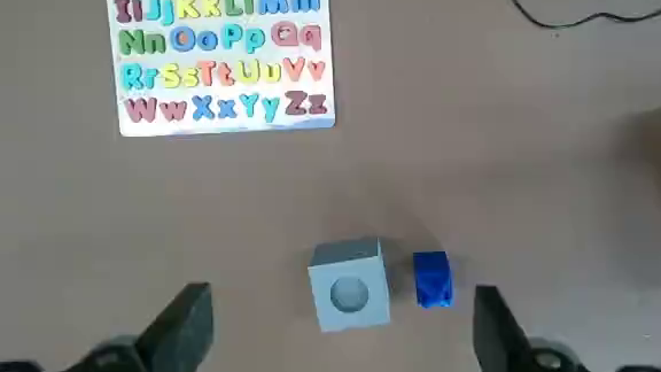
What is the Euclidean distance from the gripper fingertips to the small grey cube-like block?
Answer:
43 centimeters
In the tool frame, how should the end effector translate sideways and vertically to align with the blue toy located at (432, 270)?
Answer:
right 8 centimeters, down 16 centimeters
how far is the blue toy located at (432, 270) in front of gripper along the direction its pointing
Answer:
40 centimeters
